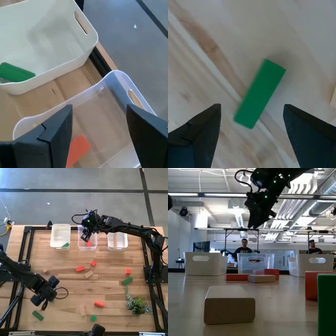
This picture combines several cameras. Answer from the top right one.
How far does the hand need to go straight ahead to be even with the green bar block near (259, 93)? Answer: ~0.047 meters
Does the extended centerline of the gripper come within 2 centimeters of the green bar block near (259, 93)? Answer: yes
